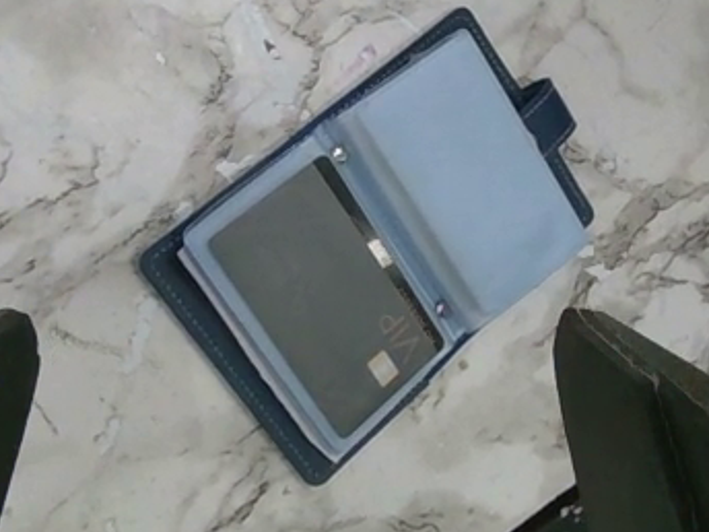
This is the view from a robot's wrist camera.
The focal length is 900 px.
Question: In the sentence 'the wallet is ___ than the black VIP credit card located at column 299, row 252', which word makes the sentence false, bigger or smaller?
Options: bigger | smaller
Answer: smaller

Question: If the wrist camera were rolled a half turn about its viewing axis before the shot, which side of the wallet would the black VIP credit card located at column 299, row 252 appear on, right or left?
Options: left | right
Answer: right

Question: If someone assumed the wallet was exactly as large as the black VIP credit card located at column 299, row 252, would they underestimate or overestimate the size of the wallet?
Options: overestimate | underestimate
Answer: underestimate

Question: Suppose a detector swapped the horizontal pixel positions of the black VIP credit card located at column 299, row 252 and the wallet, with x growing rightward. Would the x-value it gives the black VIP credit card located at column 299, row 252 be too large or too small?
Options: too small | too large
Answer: too large

